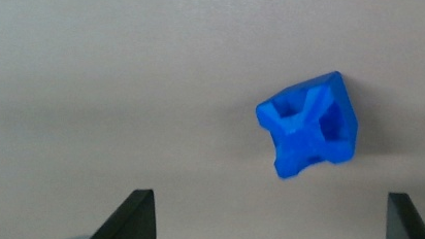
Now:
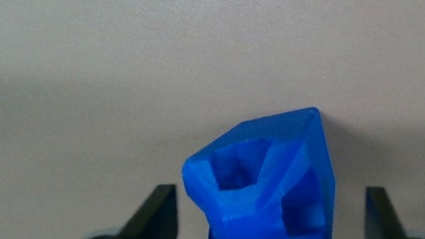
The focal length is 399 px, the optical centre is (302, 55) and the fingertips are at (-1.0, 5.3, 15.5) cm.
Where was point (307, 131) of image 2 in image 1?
[332, 82]
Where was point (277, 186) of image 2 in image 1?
[316, 113]
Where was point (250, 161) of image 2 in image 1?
[296, 103]
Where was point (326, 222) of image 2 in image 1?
[350, 134]
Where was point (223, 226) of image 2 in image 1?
[286, 137]
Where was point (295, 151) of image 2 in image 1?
[324, 92]
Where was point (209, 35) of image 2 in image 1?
[256, 28]
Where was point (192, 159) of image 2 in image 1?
[260, 105]
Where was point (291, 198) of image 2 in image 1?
[325, 118]
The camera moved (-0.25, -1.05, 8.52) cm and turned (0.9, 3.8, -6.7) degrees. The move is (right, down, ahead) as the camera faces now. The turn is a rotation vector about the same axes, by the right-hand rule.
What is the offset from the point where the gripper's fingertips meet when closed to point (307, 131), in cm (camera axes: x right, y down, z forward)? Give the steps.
Same point in image 1: (332, 82)
Lens distortion: small
With the camera's turn undone = (332, 82) rotated by (-0.9, -3.8, 6.7) degrees = (302, 90)
Parallax in y = 90 − 131 = -41 px
Pixels from centre = 90 − 55 = 35 px
Depth = (focal length × move down − pixels from centre × move ahead) ÷ parallax = (399 × (-1.05) − 35 × 8.52) ÷ (-41) = (-418.95 − 298.2) ÷ (-41) = -717.15 ÷ (-41) = 17.5 cm
Right of the camera = (x − centre x) × depth ÷ focal length = (307 − 302) × 17.5 ÷ 399 = 0.2 cm
Down from the camera = (y − centre y) × depth ÷ focal length = (131 − 55) × 17.5 ÷ 399 = 3.3 cm
Offset = (right, down, depth) − fingertips = (0.2, 3.3, 17.5) − (-1.0, 5.3, 15.5) = (1.2, -2.0, 2.0) cm
Is that point where the fingertips would close? no
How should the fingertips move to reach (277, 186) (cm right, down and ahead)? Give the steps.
Same point in image 1: (316, 113)
Lens distortion: small
With the camera's turn undone = (316, 113) rotated by (-0.9, -3.8, 6.7) degrees = (282, 119)
Parallax in y = 119 − 186 = -67 px
Pixels from centre = 119 − 55 = 64 px
Depth = (focal length × move down − pixels from centre × move ahead) ÷ parallax = (399 × (-1.05) − 64 × 8.52) ÷ (-67) = (-418.95 − 545.28) ÷ (-67) = -964.23 ÷ (-67) = 14.4 cm
Right of the camera = (x − centre x) × depth ÷ focal length = (277 − 302) × 14.4 ÷ 399 = -0.9 cm
Down from the camera = (y − centre y) × depth ÷ focal length = (186 − 55) × 14.4 ÷ 399 = 4.7 cm
Offset = (right, down, depth) − fingertips = (-0.9, 4.7, 14.4) − (-1.0, 5.3, 15.5) = (0.1, -0.6, -1.1) cm
Is that point where the fingertips would close? yes
